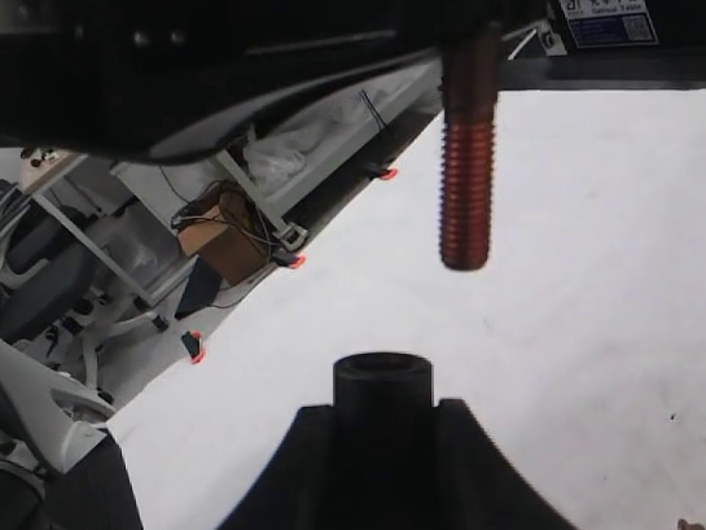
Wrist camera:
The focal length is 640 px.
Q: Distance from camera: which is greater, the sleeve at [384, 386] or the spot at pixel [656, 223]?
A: spot at pixel [656, 223]
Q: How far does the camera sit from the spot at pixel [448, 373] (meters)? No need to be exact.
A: 0.48
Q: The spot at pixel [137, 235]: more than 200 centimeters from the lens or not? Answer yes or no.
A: yes
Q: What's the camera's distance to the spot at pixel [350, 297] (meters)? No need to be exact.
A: 0.65
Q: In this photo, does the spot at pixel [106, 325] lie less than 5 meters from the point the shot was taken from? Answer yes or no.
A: yes
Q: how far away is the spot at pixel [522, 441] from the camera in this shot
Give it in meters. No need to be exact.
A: 0.40
